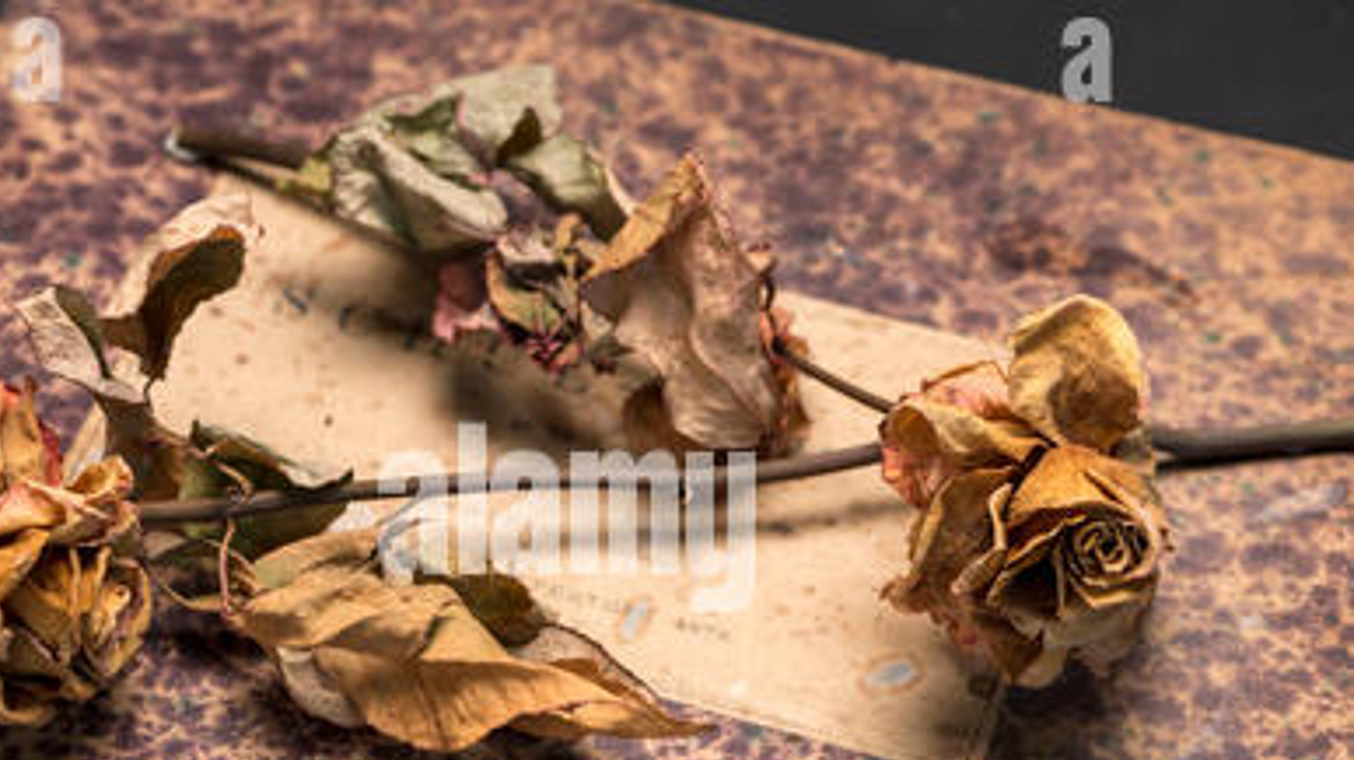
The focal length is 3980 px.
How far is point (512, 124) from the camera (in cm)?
55.5
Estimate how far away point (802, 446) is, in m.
0.563
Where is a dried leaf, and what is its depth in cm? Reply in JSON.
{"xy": [421, 656], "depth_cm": 50.8}
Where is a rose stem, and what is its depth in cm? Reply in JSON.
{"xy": [491, 488], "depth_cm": 54.2}
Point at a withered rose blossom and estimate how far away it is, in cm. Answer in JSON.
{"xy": [1033, 495], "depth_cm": 50.3}
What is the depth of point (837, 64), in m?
0.611
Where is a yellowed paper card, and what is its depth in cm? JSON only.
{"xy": [673, 635], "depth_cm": 54.5}
